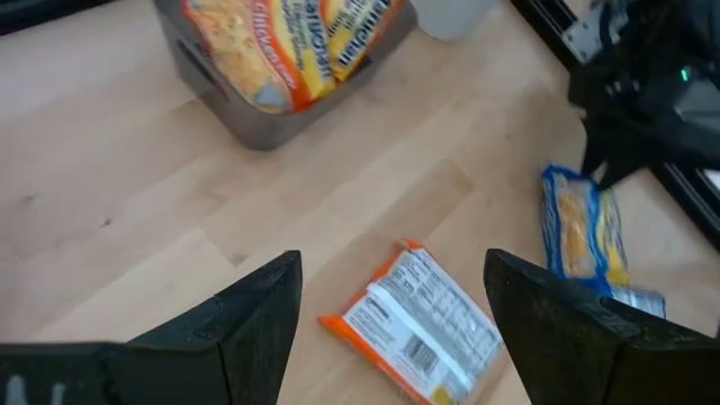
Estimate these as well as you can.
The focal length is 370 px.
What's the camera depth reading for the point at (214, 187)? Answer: 0.306 m
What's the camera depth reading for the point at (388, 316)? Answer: 0.298 m
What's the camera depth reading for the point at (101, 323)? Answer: 0.251 m
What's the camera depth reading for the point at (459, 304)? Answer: 0.322 m
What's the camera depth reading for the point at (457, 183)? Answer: 0.401 m
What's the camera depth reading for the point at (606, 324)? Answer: 0.062 m
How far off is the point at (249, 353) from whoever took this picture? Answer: 0.068 m
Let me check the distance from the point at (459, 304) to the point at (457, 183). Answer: 0.138 m
